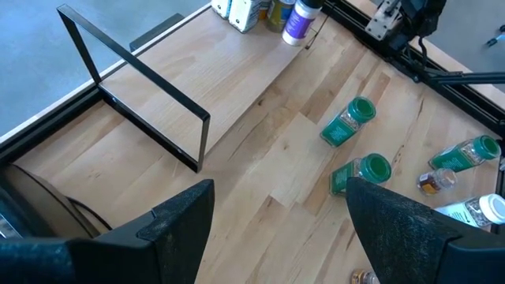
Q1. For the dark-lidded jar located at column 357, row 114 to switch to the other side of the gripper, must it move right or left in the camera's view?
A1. left

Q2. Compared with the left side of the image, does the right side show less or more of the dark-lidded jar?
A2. more

